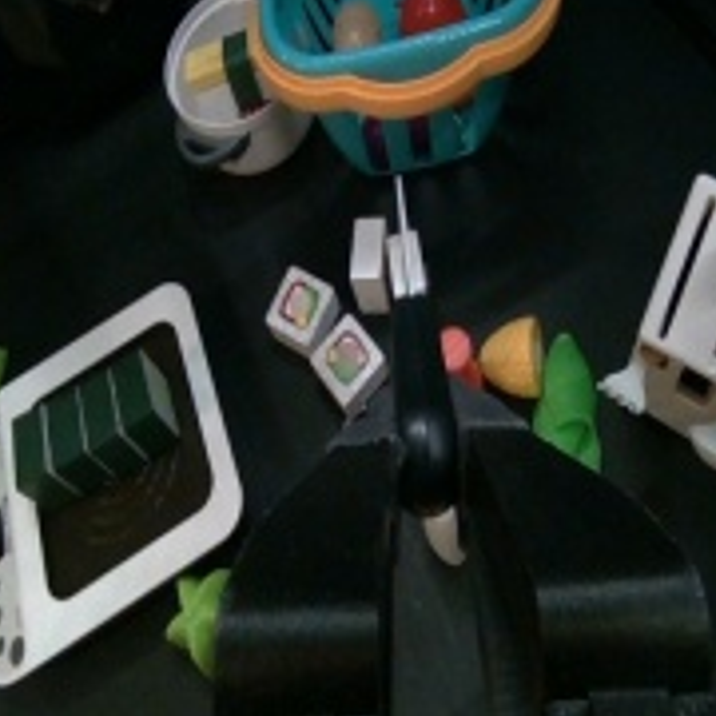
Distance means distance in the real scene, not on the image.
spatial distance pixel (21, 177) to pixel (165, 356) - 0.246 meters
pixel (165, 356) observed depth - 0.419 meters
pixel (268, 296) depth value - 0.451 meters
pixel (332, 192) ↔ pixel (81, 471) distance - 0.225 meters
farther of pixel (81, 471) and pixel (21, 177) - pixel (21, 177)
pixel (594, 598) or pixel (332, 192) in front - pixel (594, 598)
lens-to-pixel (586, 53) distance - 0.479 meters
